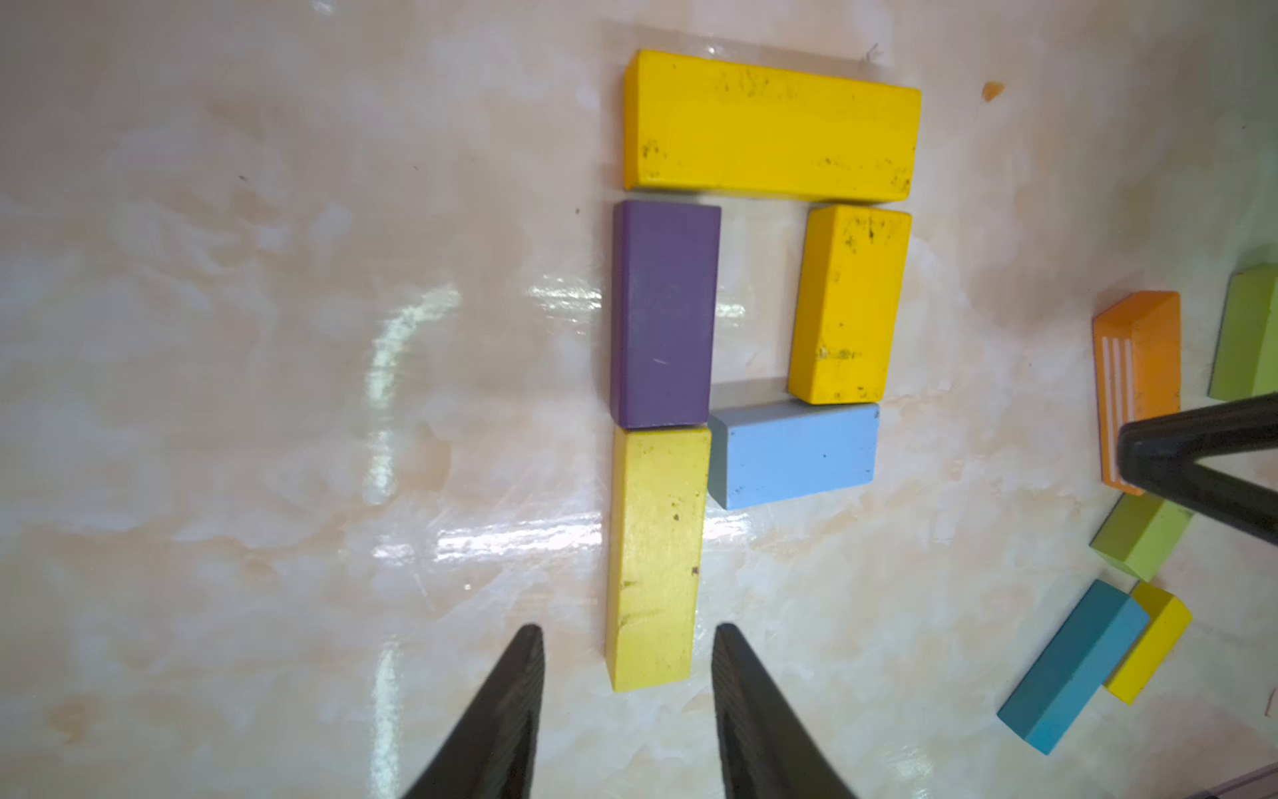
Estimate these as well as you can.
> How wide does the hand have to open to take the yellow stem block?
Roughly 3.1 centimeters.
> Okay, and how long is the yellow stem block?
Roughly 8.8 centimeters.
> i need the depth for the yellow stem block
Roughly 14.5 centimeters.
